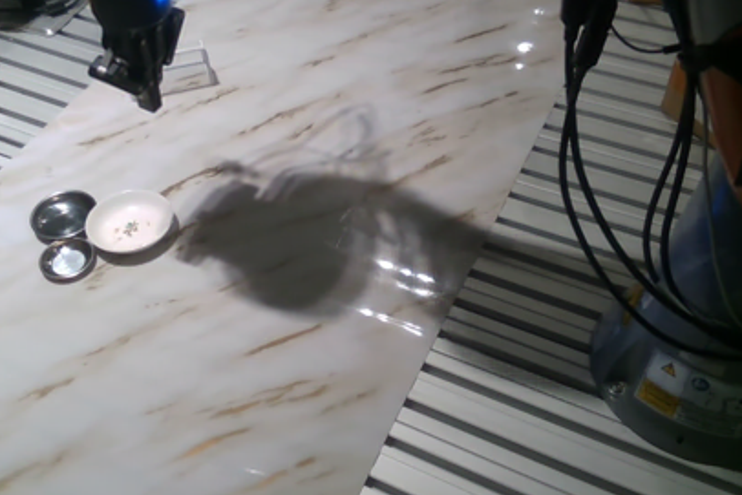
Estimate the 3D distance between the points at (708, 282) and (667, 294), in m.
0.038
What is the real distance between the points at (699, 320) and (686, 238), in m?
0.068
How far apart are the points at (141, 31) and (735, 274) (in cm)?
57.1
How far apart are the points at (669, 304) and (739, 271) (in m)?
0.063
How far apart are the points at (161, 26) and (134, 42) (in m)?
0.035
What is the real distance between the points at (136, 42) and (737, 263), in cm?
56.6
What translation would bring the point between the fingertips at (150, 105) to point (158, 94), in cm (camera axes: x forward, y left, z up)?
-1.4, -1.1, 0.9
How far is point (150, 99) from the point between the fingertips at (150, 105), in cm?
2.4
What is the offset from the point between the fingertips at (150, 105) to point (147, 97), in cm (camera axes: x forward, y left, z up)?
-2.5, -0.2, 0.4
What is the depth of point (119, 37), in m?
0.784
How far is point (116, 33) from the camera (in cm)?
77.9
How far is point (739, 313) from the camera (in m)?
0.661
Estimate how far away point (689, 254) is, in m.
0.686
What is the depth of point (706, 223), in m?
0.683
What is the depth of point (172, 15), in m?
0.855
